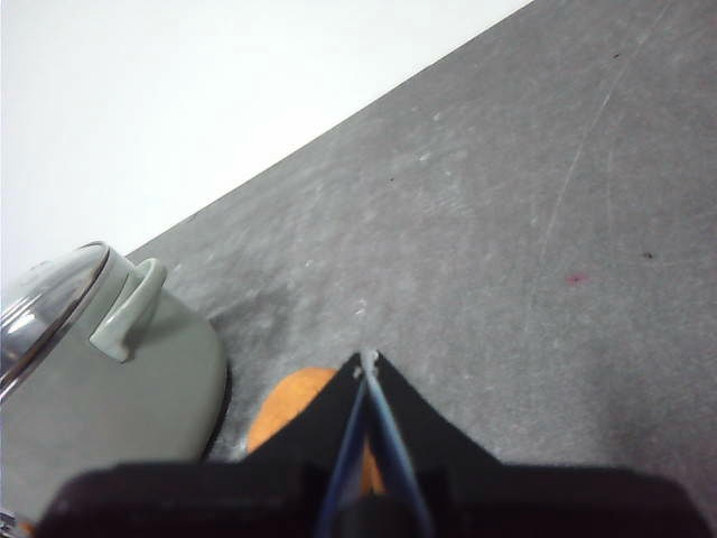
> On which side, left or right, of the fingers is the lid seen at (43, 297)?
Left
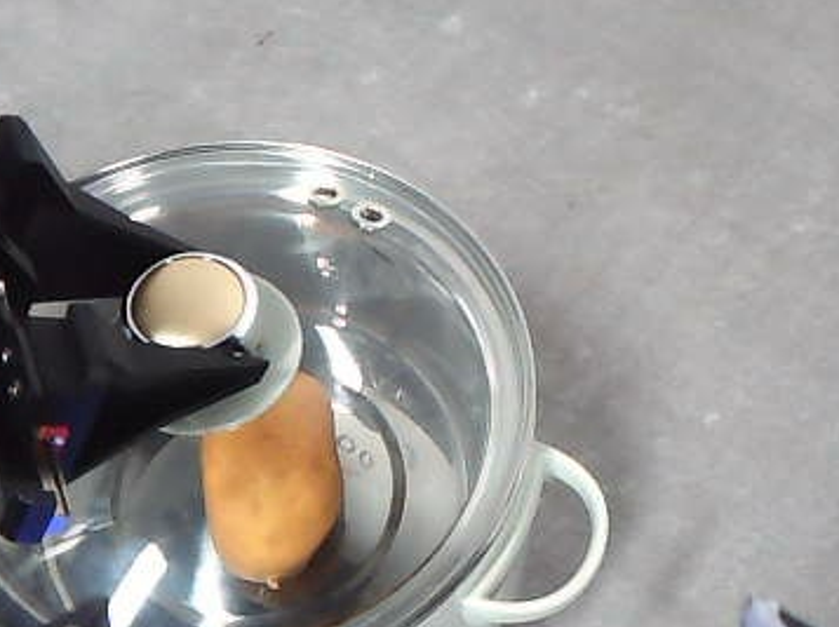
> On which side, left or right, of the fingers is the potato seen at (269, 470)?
Left
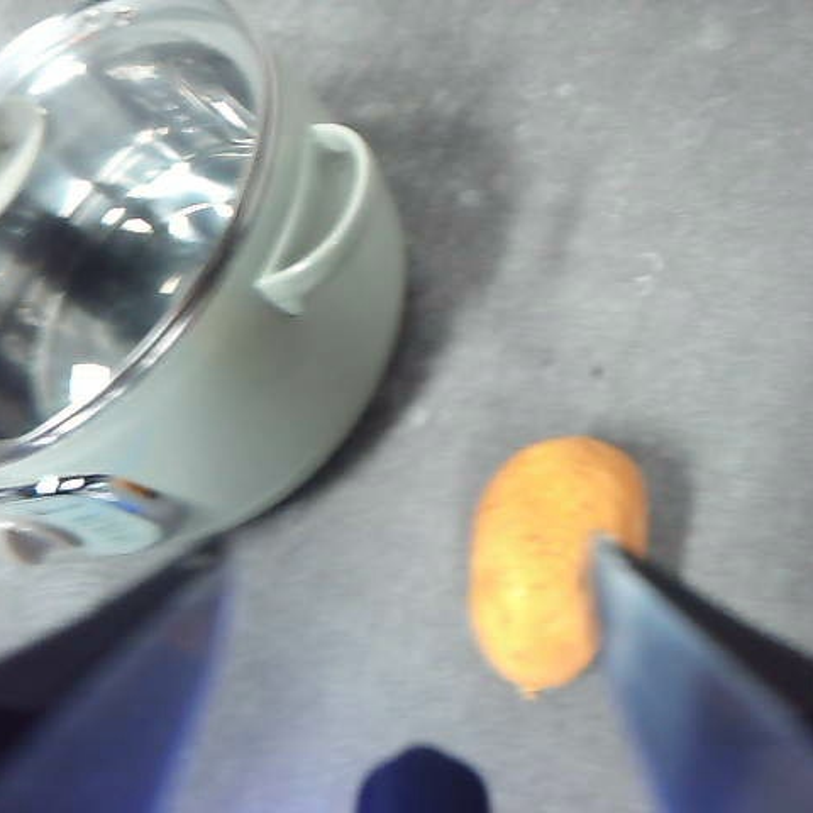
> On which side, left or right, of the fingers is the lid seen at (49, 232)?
Left
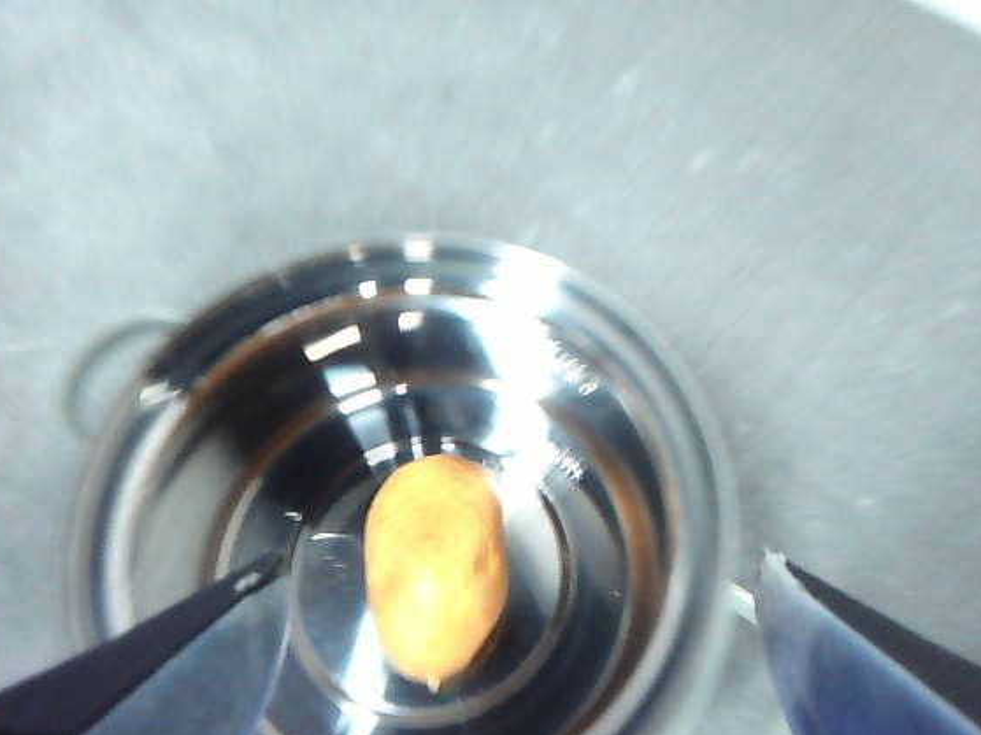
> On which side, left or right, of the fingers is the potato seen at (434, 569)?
Left
